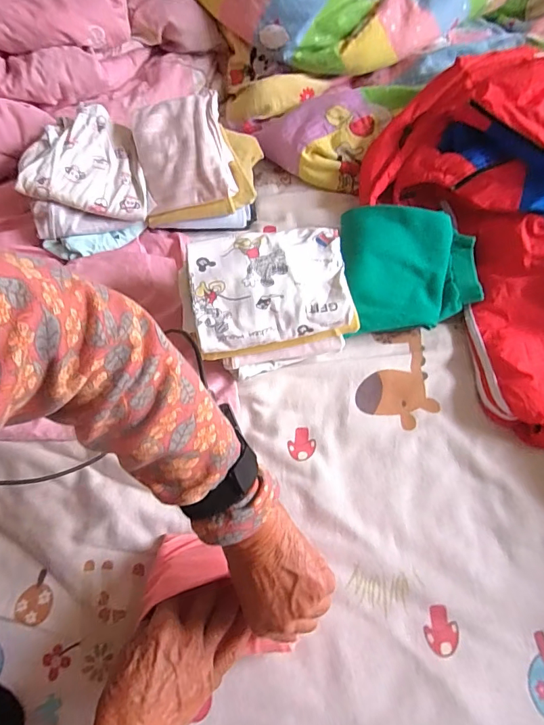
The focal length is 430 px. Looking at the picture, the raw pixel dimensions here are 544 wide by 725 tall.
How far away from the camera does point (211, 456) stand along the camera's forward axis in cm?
28.7

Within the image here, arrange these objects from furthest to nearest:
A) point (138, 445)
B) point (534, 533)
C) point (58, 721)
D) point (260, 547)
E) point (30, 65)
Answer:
point (30, 65)
point (534, 533)
point (58, 721)
point (260, 547)
point (138, 445)

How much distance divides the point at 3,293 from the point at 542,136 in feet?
2.353

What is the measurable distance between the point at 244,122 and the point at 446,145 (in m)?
0.362

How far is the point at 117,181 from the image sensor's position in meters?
0.616

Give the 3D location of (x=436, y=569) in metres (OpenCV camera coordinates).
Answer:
(0.177, 0.223, 0.458)

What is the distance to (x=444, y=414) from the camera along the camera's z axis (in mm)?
550

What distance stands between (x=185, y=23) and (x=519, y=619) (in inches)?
40.97

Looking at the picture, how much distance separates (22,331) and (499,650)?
20.09 inches

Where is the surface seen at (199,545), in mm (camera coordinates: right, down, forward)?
(-74, 187, 435)

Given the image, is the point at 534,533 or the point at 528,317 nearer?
the point at 534,533

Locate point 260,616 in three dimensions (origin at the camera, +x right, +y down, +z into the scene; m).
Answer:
(-0.009, 0.198, 0.331)

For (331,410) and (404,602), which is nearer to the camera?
(404,602)

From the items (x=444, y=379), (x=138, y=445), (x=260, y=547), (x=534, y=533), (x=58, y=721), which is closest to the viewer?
(x=138, y=445)

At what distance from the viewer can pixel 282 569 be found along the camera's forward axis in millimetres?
330

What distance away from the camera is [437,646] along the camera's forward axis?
426mm

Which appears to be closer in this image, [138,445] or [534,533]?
[138,445]

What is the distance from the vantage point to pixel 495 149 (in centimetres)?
62.2

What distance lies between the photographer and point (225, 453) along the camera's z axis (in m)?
0.292

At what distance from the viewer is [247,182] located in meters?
0.638

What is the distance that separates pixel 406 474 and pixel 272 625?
0.249 meters

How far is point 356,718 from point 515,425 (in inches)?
14.69

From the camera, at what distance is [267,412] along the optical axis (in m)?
0.543
